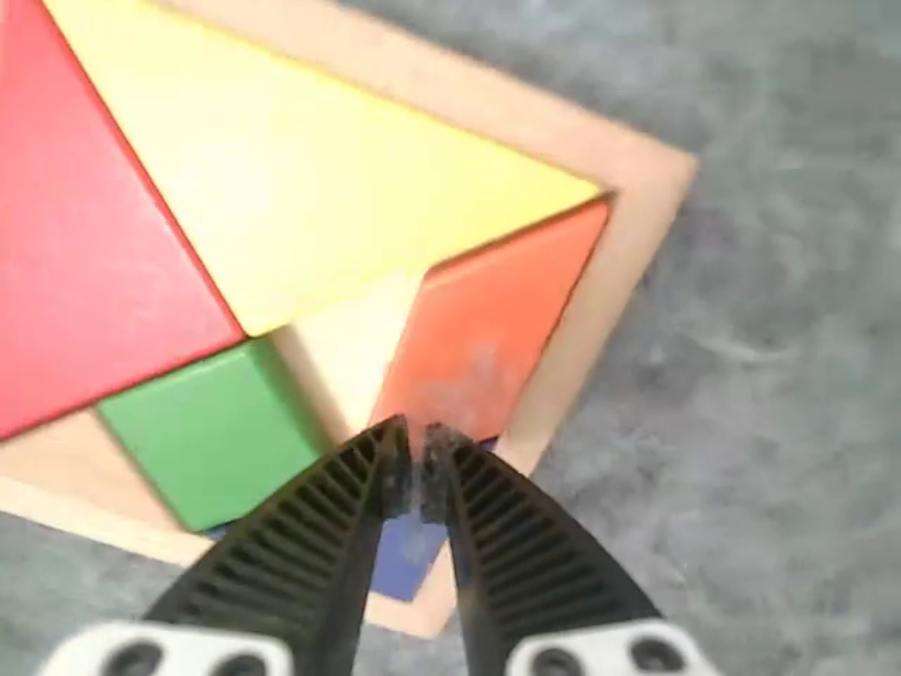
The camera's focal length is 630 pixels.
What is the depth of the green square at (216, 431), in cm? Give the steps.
Real span ≈ 3.8 cm
Opposite edges: (145, 475), (293, 384)
Apparent span = √((293 - 145)² + (475 - 384)²) = 174 px
Distance from the camera = focal length · real span / apparent span = 630 · 3.8 / 174 = 13.8 cm
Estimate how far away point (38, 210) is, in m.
0.11
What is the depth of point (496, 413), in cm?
12.6
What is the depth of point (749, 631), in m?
0.16
